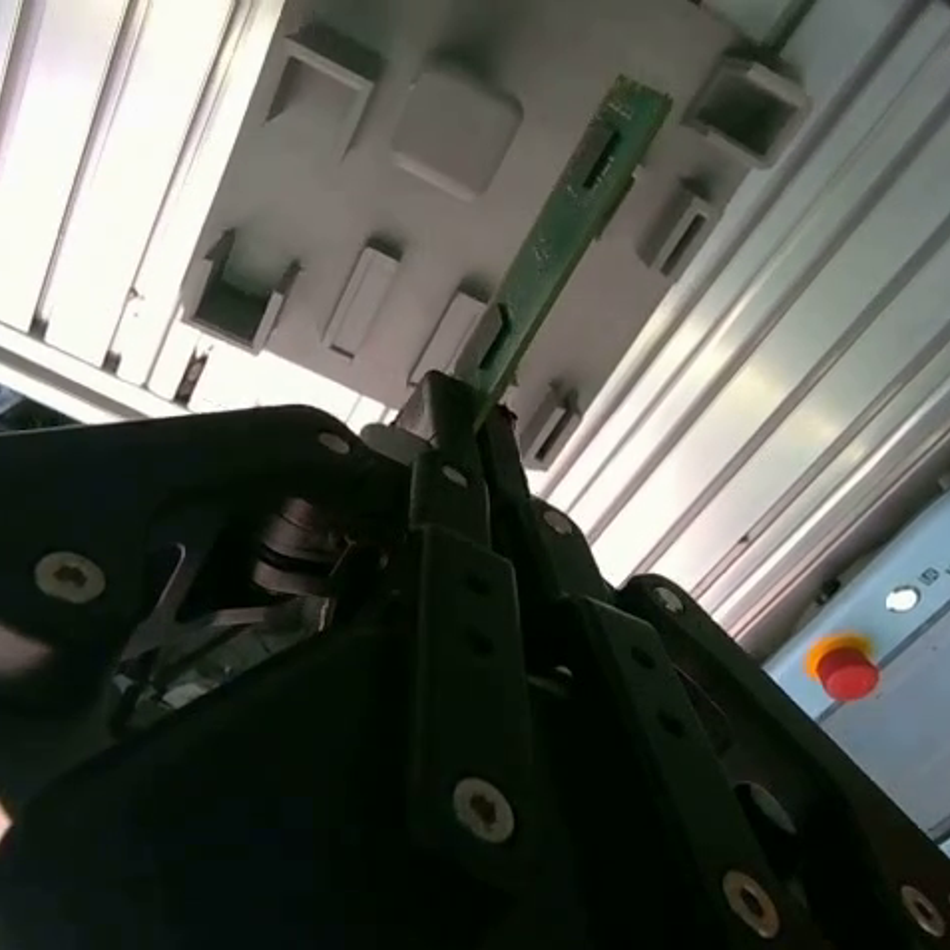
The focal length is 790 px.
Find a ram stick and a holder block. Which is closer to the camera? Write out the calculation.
Ram stick: at (566, 222), depth ≈ 14.9 cm
Holder block: at (429, 140), depth ≈ 21.3 cm
Compare the depths: 14.9 < 21.3
Answer: ram stick
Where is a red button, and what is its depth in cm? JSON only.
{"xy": [847, 672], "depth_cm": 42.4}
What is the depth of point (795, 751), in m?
0.098
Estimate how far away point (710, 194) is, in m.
0.348
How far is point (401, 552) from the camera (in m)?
0.099
